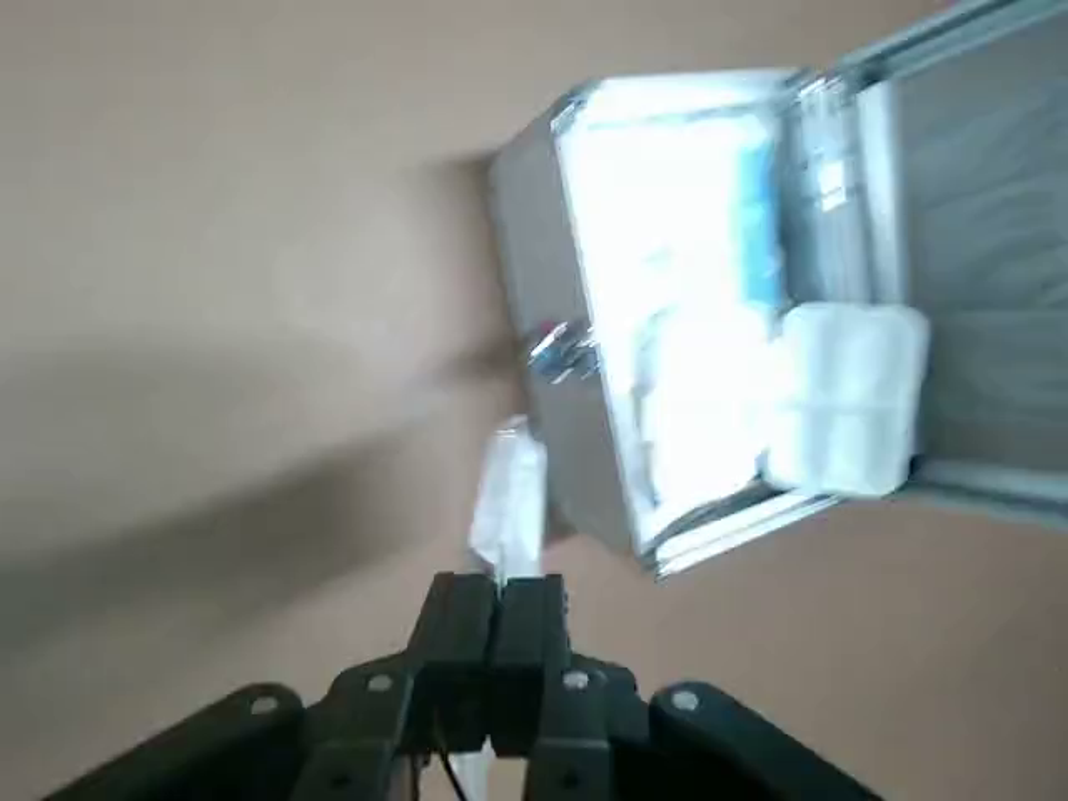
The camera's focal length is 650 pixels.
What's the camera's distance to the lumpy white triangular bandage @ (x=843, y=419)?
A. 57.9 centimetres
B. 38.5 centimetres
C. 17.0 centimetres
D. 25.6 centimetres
B
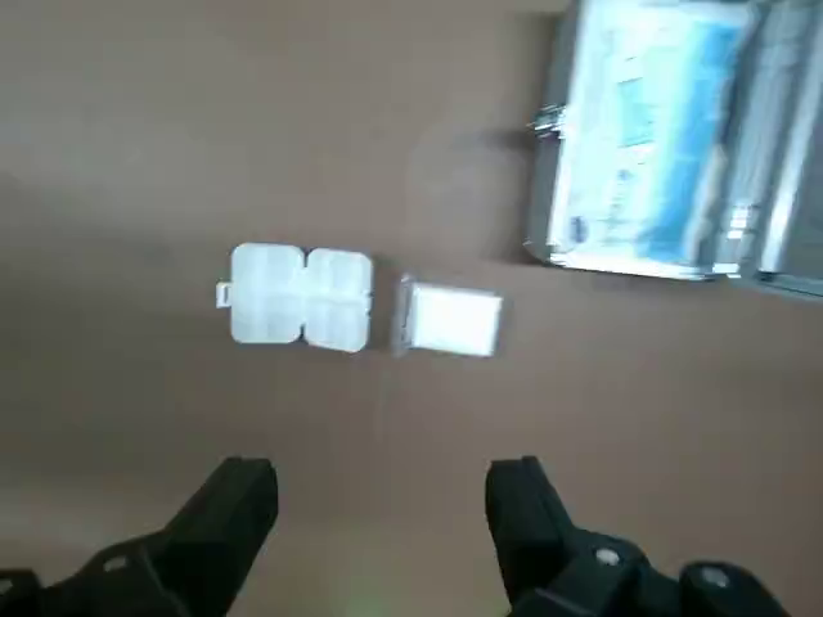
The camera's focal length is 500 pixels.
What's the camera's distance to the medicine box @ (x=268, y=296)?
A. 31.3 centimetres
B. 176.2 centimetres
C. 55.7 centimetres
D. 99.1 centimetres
C
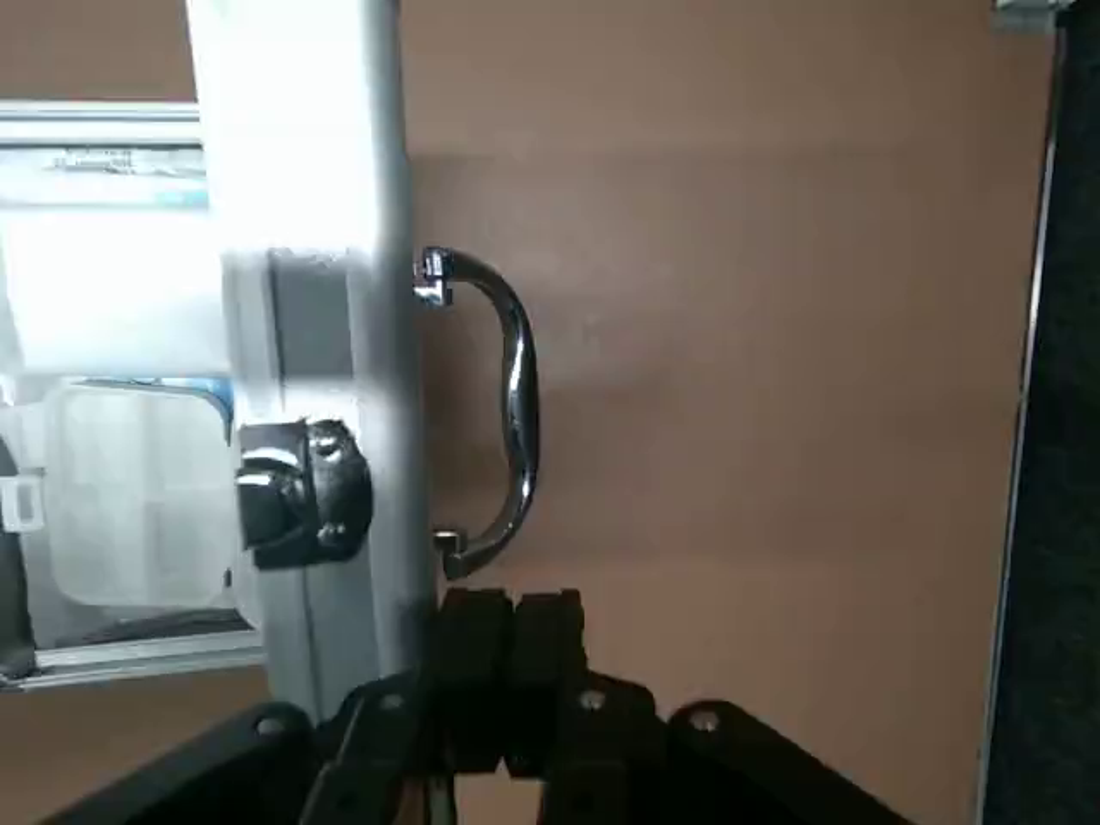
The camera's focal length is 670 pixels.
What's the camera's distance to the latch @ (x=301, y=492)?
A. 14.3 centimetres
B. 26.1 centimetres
A
